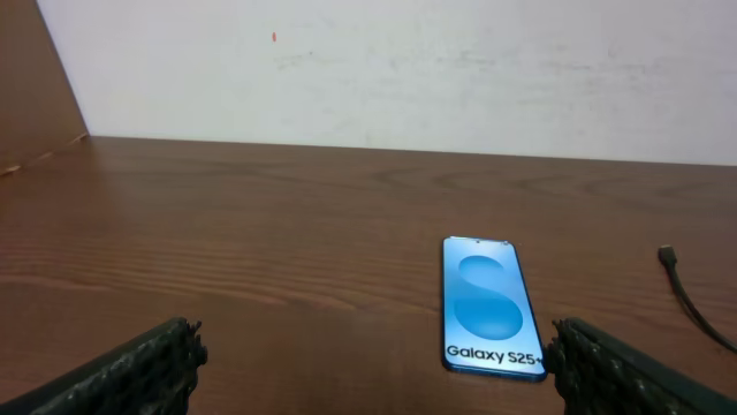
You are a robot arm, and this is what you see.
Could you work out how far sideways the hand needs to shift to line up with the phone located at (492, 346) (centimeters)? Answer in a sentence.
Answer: The off-center distance of the phone from the gripper centerline is 9.1 centimeters to the right.
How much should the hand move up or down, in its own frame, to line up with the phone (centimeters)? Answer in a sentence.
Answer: The TCP, moving up or down in the tool frame to center on the phone, needs to go 14.3 centimeters down.
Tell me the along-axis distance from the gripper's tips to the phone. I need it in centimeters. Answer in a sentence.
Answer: Only counting the approach direction, the phone is forward of the fingertip plane by 13.4 centimeters.
